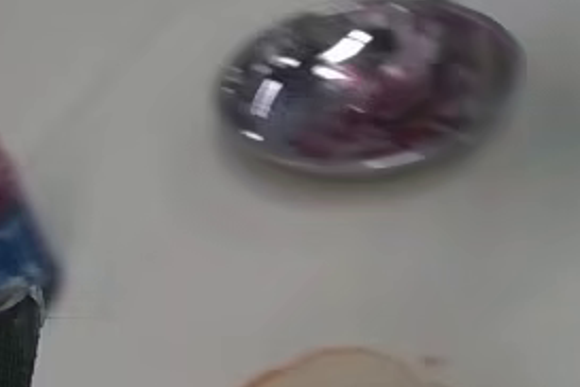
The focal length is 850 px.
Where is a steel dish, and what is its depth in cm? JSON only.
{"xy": [368, 86], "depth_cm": 40.9}
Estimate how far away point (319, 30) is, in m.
0.43
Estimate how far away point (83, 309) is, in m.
0.35
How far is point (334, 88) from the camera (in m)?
0.41
